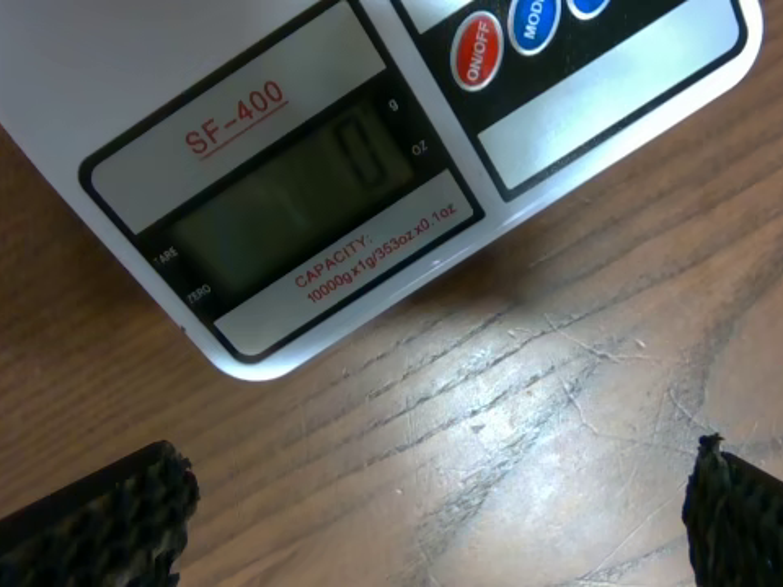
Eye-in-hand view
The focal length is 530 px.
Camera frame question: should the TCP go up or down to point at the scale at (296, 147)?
up
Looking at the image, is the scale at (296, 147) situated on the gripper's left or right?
left
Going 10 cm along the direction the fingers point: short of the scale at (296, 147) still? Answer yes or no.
No.
